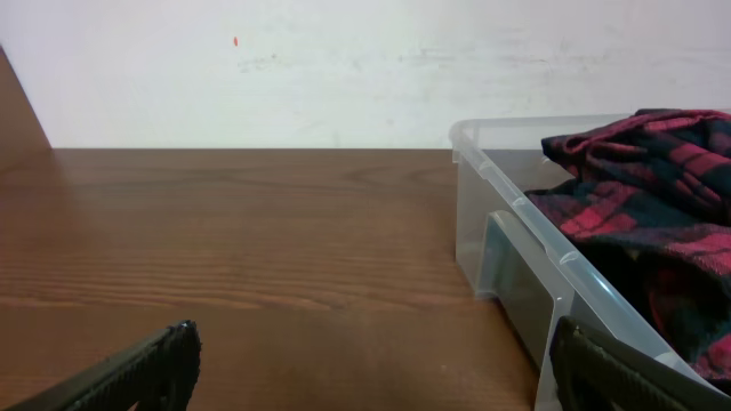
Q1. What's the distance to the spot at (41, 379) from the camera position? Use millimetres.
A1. 262 millimetres

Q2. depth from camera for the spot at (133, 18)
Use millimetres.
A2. 517 millimetres

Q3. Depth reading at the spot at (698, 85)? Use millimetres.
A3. 557 millimetres

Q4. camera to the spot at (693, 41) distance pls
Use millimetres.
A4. 527 millimetres

